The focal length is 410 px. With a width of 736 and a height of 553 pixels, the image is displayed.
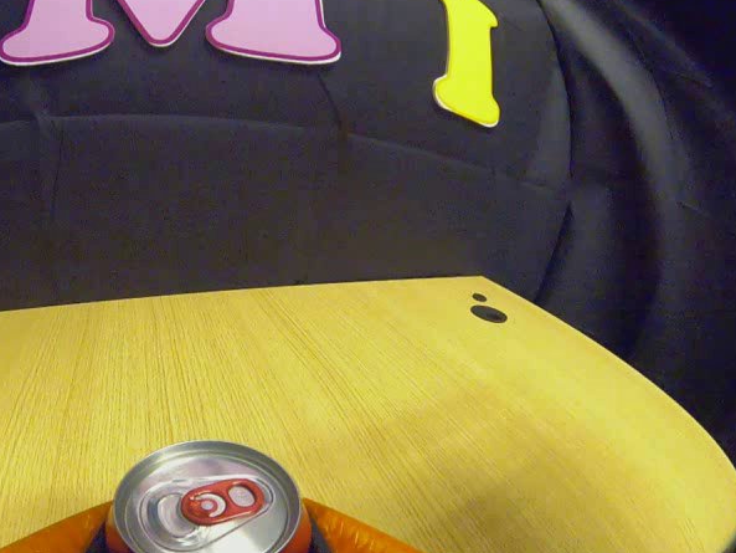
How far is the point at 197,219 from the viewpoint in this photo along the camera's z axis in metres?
0.420

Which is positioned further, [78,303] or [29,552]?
[78,303]

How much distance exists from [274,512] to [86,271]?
0.416 m

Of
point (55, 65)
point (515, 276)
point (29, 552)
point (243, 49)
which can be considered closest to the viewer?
point (29, 552)

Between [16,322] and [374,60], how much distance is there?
0.564 m

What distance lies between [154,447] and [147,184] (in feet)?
1.006

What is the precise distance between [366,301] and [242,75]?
0.351 metres

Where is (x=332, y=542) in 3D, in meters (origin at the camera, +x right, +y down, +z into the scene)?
(-0.003, 0.097, 0.104)

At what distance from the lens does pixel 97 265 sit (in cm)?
37.6

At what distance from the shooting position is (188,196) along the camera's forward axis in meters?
0.401

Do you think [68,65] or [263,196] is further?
[263,196]

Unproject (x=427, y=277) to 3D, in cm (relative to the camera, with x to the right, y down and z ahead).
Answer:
(10.1, 0.0, 66.8)

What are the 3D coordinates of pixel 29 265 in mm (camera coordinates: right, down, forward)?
(-367, -31, 325)

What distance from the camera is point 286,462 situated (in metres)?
0.244

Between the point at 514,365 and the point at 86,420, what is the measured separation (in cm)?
45.6

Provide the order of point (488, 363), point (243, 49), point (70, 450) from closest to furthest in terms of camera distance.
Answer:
point (70, 450) < point (243, 49) < point (488, 363)

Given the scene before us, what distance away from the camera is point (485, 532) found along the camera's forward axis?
218mm

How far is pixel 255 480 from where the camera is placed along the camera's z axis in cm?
10.2

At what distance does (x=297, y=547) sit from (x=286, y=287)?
453 mm

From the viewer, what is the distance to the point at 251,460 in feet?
0.353

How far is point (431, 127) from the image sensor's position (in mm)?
523

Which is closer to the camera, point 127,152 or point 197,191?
point 127,152

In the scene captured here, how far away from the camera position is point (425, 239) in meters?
0.618
